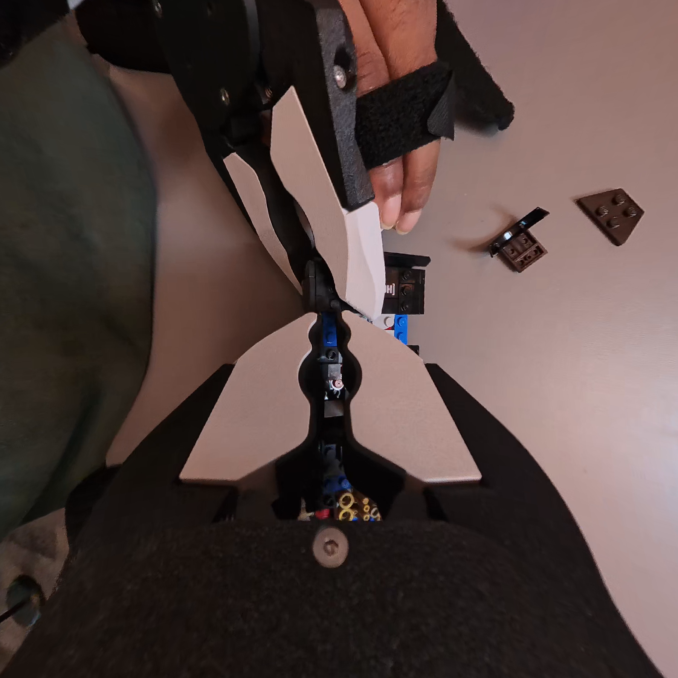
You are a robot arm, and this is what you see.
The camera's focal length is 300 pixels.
Question: What is the depth separation between pixel [381, 505] and pixel [159, 291], the farther of the two (cm)? Number only.
Answer: 16.6

Question: Camera-wise, pixel [212, 425] or pixel [441, 267], which is closer?
Answer: pixel [212, 425]

Question: Pixel [497, 567] is how far from the camera (cm)? Number only.
Answer: 4.9

